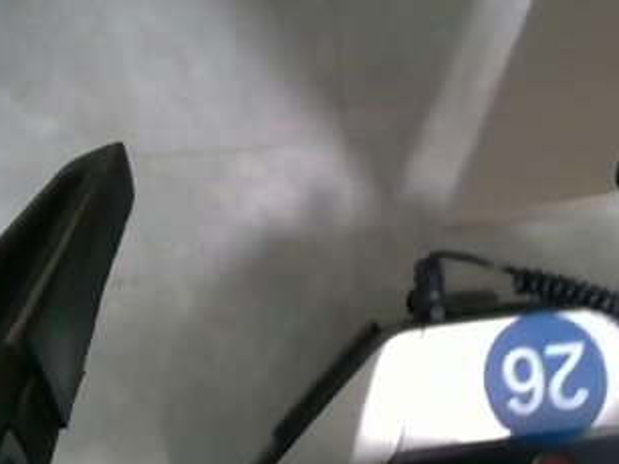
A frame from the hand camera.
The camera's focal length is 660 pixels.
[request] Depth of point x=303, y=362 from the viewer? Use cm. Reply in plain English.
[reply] Somewhere near 74.1 centimeters.
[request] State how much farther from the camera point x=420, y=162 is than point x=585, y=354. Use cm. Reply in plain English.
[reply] The gap is 26.3 centimeters.
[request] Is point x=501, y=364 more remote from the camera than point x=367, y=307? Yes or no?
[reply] No
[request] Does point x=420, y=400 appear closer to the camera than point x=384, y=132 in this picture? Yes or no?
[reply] Yes
